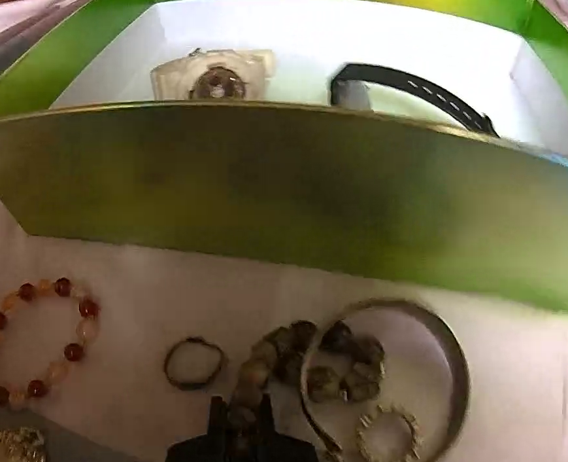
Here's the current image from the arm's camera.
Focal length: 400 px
Compare the cream watch at (212, 76) with the green box at (314, 194): which one is closer to the camera? Reply in plain English.
Of the cream watch at (212, 76) and the green box at (314, 194), the one in front from the camera's view is the green box.
Work out how far the gold flower brooch at (16, 457) is from the camera's viewpoint. Roughly is fine. Reply in plain English.
Relative to the camera, the gold flower brooch at (16, 457) sits at a depth of 0.10 m.
For this image, determine the depth of pixel (181, 175). Roughly is fine. Reply in plain English.
From the lens, pixel (181, 175) is about 0.12 m away.
Tell me how far it is between pixel (417, 181) and pixel (377, 133). Roughly is fine. Reply in plain English.
The segment joining pixel (417, 181) and pixel (377, 133) has a length of 0.02 m.
Checking: how far is pixel (450, 23) from my camera right now? Roughly is fine. Reply in plain English.
Along the camera's viewing axis, pixel (450, 23) is 0.24 m out.
